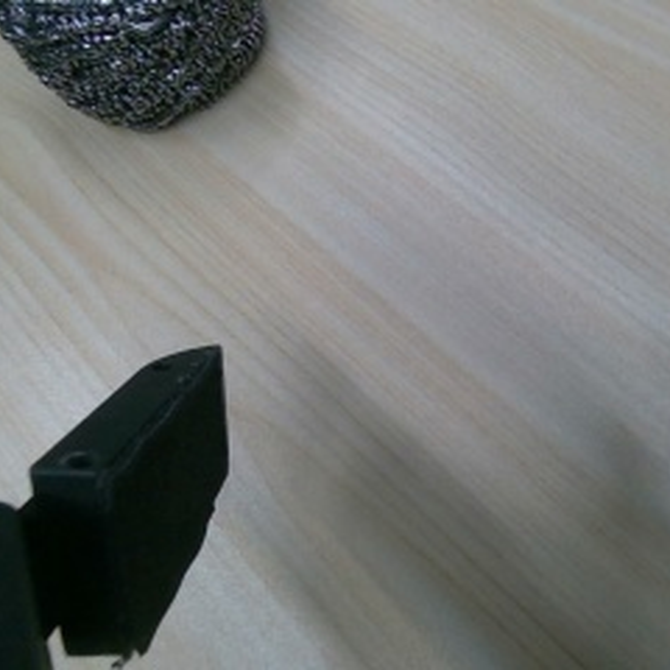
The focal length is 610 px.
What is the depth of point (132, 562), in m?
0.07
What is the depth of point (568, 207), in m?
0.13
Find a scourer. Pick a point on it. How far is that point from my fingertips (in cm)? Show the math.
Where the fingertips would meet: at (440, 381), depth ≈ 11.2 cm
Scourer: at (129, 51), depth ≈ 12.8 cm
Forward = object depth − fingertip depth = 12.8 − 11.2 = 1.6 cm
Right of the fingertips ≈ -6.5 cm
Down from the fingertips ≈ -6.9 cm
Straight-line distance = √(forward² + right² + down²) = √(1.6² + (-6.5)² + (-6.9)²) = 9.6 cm
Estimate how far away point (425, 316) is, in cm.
13.1
